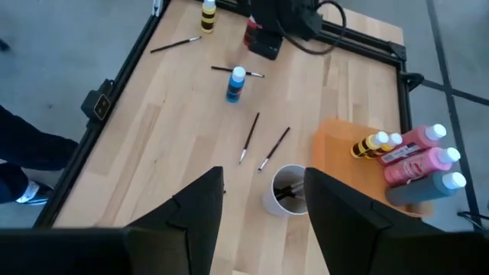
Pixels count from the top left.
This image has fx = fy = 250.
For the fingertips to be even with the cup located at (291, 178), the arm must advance 30.7 centimeters.
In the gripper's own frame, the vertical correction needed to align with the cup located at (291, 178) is 18.0 centimeters down.
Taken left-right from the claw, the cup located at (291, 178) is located 7.8 centimeters right.
